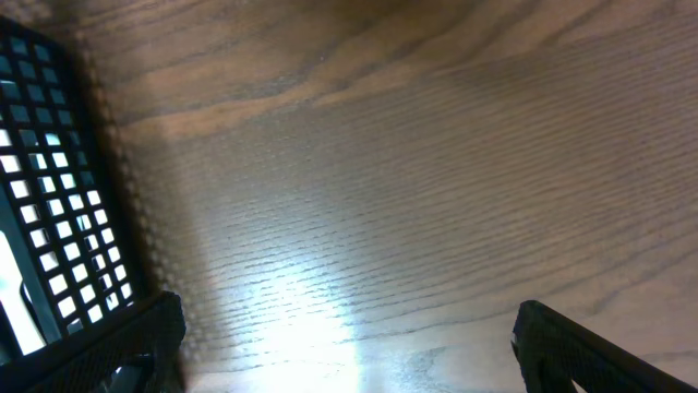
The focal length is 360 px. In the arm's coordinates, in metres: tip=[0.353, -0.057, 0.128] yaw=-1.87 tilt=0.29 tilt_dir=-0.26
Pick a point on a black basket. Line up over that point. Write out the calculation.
Black basket: at (63, 227)
Spot straight below the gripper: (349, 219)
Error right in the picture ≈ -0.149 m
Error up in the picture ≈ 0.005 m (measured parallel to the ground, though from here the point appears below the landing spot)
Picture right, in the arm's axes = (cos(yaw), sin(yaw)) = (cos(-1.87), sin(-1.87)) = (-0.295, -0.956)
Picture up, in the arm's axes = (-sin(yaw), cos(yaw)) = (0.956, -0.295)
Move = error right × picture right + error up × picture up = -0.149 × (-0.295, -0.956) + 0.005 × (0.956, -0.295) = (0.049, 0.141) m
Target = tip + move = (0.353, -0.057) + (0.049, 0.141) = (0.402, 0.084) m
Length of the move = √(0.049² + 0.141²) = 0.149 m
Lined up to begin with (within 0.02 m)? 0.149 ≥ 0.02, so no
